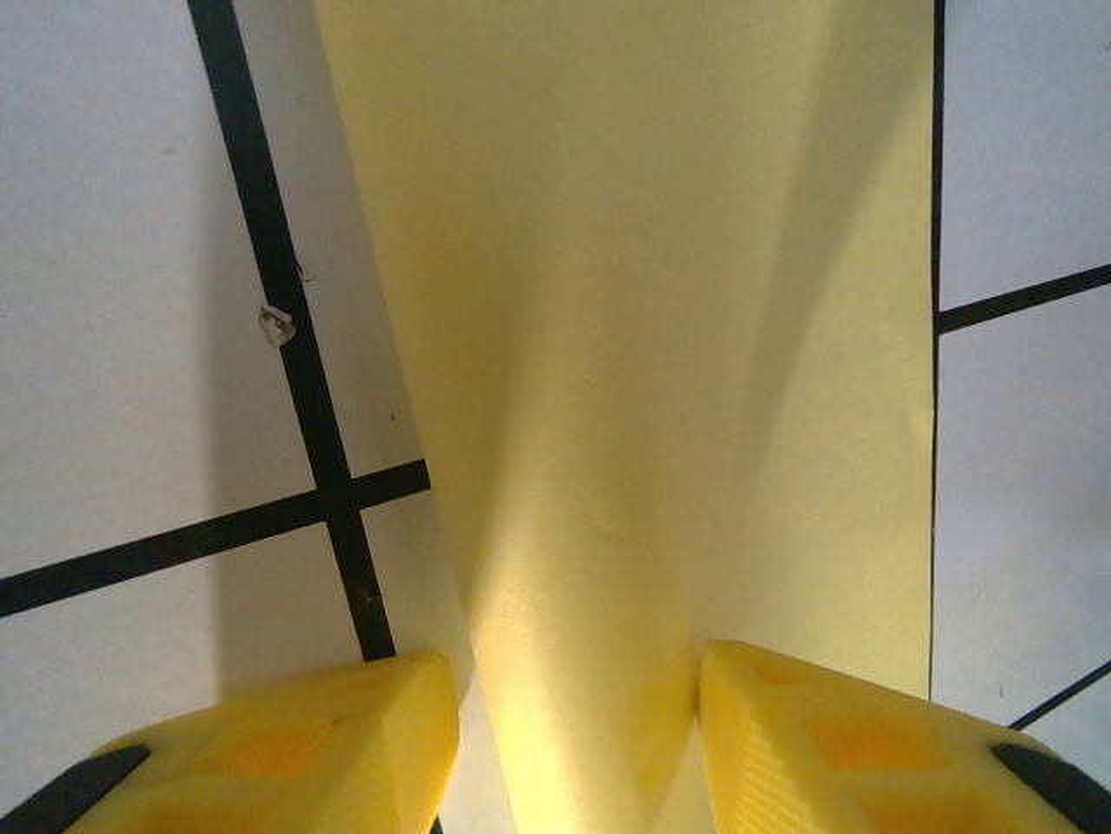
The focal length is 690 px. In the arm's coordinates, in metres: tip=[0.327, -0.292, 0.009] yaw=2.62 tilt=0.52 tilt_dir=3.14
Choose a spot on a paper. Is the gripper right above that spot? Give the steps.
Paper: at (660, 313)
Where the gripper would land: (557, 665)
Error right in the image ≈ 0.014 m
Error up in the image ≈ 0.047 m
Image right, in the arm's axes = (cos(yaw), sin(yaw)) = (cos(2.62), sin(2.62)) = (-0.867, 0.498)
Image up, in the arm's axes = (-sin(yaw), cos(yaw)) = (-0.498, -0.867)
Move = error right × image right + error up × image up = 0.014 × (-0.867, 0.498) + 0.047 × (-0.498, -0.867) = (-0.036, -0.034) m
Goal = tip + move = (0.327, -0.292) + (-0.036, -0.034) = (0.291, -0.326) m
Distance to move = √((-0.036)² + (-0.034)²) = 0.050 m
Lined up (within 0.02 m)? 0.050 ≥ 0.02, so no
